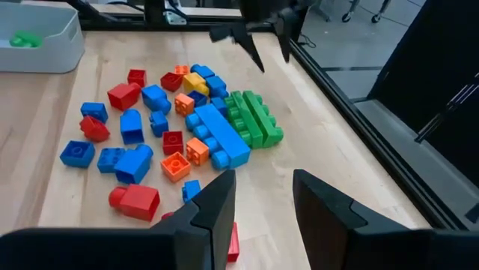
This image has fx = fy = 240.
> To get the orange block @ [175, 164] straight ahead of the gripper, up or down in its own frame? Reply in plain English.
To aim directly at the orange block @ [175, 164], the end effector must shift, in its own frame, down.
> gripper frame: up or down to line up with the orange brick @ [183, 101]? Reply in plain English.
In the tool frame, the vertical direction toward the orange brick @ [183, 101] is down.
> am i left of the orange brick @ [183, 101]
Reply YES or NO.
NO
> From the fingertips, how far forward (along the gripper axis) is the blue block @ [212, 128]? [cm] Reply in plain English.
28.9 centimeters along the approach axis.
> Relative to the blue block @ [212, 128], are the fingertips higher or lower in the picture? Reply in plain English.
The fingertips are lower in the picture.
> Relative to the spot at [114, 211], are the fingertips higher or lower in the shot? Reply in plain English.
In the shot, the fingertips appear higher than the spot at [114, 211].
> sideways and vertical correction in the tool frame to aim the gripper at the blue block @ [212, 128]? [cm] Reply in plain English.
The in-plane displacement from the gripper axis to the blue block @ [212, 128] amounts to 5.9 centimeters to the left and 7.5 centimeters down.
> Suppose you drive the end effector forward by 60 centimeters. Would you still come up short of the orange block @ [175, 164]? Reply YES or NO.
NO
